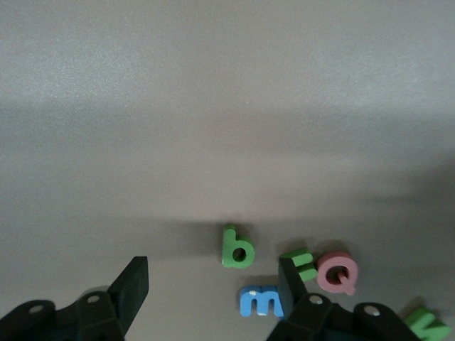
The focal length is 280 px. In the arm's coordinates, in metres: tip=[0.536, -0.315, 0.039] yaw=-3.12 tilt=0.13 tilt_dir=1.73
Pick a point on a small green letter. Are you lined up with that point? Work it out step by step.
Small green letter: at (237, 255)
Where the gripper would land: (215, 240)
Offset right in the picture ≈ 0.018 m
Offset up in the picture ≈ -0.012 m
Picture right, in the arm's axes = (cos(yaw), sin(yaw)) = (cos(-3.12), sin(-3.12)) = (-1.000, -0.022)
Picture up, in the arm's axes = (-sin(yaw), cos(yaw)) = (0.022, -1.000)
Move = offset right × picture right + offset up × picture up = 0.018 × (-1.000, -0.022) + (-0.012) × (0.022, -1.000) = (-0.018, 0.012) m
Target = tip + move = (0.536, -0.315) + (-0.018, 0.012) = (0.518, -0.303) m
Length of the move = √((-0.018)² + 0.012²) = 0.022 m
Lined up (within 0.02 m)? 0.022 ≥ 0.02, so no
